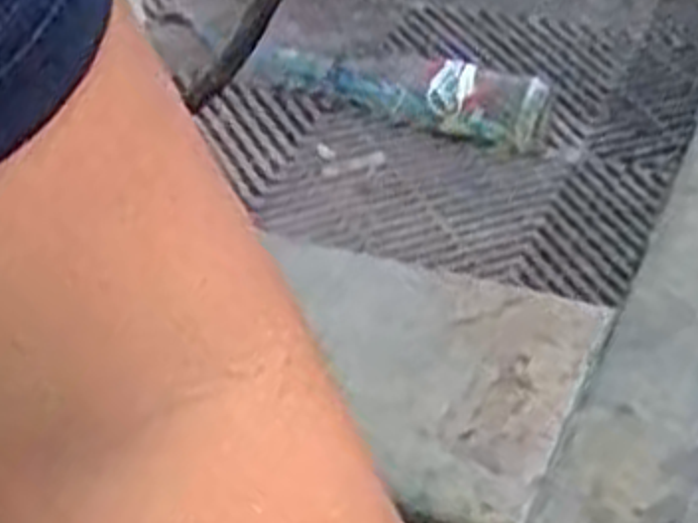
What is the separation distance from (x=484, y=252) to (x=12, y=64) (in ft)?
2.74

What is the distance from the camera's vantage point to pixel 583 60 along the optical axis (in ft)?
4.51

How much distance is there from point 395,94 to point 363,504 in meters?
0.92

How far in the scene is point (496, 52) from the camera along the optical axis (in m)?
1.33

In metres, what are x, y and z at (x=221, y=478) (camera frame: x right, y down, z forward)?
(-0.027, 0.046, 0.323)

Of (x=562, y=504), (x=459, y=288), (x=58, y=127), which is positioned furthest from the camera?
(x=459, y=288)

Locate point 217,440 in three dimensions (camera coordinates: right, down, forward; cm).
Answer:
(-2.8, 3.8, 32.4)

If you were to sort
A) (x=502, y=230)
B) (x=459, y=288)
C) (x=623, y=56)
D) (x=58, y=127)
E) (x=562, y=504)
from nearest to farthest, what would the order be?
(x=58, y=127) < (x=562, y=504) < (x=459, y=288) < (x=502, y=230) < (x=623, y=56)

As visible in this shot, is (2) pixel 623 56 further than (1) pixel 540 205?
Yes

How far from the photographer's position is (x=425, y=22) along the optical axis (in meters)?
1.39

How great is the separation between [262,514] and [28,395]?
0.181 feet

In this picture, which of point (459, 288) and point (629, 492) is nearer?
point (629, 492)

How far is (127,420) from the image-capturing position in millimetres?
318

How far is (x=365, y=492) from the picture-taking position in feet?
1.13

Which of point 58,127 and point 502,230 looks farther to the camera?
point 502,230

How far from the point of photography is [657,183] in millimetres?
1166

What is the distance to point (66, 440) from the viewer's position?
1.043ft

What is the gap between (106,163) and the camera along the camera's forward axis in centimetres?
31.1

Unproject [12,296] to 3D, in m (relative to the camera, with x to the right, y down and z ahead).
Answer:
(-0.067, 0.007, 0.308)

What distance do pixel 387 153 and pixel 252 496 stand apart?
89.4cm

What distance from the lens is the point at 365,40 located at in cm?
140.0

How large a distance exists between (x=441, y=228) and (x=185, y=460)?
0.83 metres

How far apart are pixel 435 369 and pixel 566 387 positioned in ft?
0.23
